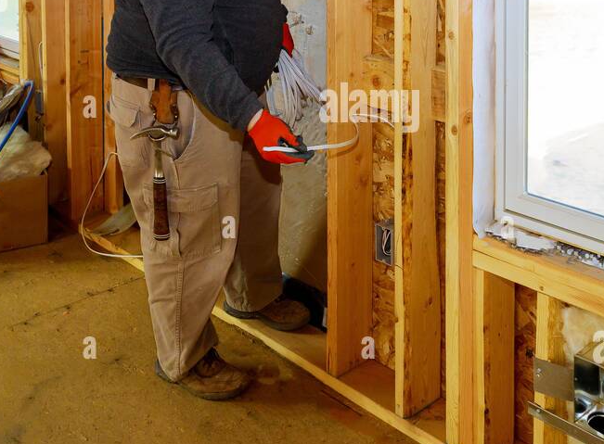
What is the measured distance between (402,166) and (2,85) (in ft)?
9.59

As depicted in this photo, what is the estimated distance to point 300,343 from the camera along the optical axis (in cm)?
308

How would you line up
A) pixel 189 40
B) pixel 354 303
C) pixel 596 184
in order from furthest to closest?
pixel 354 303 > pixel 189 40 > pixel 596 184

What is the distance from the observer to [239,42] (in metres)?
2.56

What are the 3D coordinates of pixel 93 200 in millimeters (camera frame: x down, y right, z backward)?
(-100, -933, -4340)

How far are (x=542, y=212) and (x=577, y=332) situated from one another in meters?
0.28

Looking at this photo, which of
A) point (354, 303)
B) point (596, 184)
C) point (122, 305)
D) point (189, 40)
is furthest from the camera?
point (122, 305)

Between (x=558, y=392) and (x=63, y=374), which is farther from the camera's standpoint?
(x=63, y=374)

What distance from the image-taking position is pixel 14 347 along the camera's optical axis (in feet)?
10.3

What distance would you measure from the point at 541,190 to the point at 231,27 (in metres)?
0.96

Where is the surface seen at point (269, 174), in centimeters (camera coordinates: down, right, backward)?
(-15, -10, -305)

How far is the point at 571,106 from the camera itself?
1992 millimetres

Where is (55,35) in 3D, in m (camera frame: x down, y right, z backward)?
(-0.81, -1.07, -4.17)

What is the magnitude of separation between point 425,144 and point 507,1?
50 cm

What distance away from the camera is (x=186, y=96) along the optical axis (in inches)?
101

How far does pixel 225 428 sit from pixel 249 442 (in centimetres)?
10

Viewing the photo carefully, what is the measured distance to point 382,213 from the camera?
9.09 ft

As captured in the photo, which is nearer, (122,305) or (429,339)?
(429,339)

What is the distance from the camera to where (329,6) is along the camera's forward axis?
2.56 metres

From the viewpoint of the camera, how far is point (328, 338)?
284 centimetres

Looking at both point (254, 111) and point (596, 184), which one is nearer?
point (596, 184)

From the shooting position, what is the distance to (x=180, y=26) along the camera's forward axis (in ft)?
7.57

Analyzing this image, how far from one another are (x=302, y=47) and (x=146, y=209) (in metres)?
0.81
